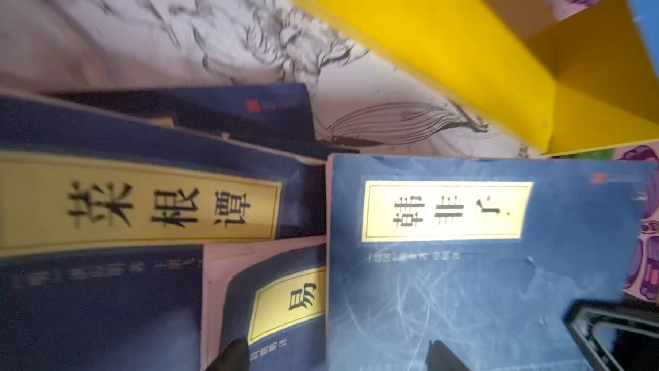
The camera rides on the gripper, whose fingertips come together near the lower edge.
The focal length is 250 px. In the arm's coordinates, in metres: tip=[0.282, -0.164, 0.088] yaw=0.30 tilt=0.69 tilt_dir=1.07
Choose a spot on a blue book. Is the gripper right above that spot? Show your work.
Blue book: at (468, 247)
Spot straight below the gripper: (292, 316)
Offset right in the image ≈ 0.082 m
Offset up in the image ≈ 0.033 m
Image right, in the arm's axes = (cos(yaw), sin(yaw)) = (cos(0.30), sin(0.30)) = (0.955, 0.296)
Image up, in the arm's axes = (-sin(yaw), cos(yaw)) = (-0.296, 0.955)
Move = offset right * image right + offset up * image up = 0.082 * (0.955, 0.296) + 0.033 * (-0.296, 0.955) = (0.069, 0.056) m
Target = tip + move = (0.282, -0.164) + (0.069, 0.056) = (0.351, -0.108) m
Distance to move = sqrt(0.069^2 + 0.056^2) = 0.089 m
Lined up (within 0.02 m)? 0.089 >= 0.02, so no
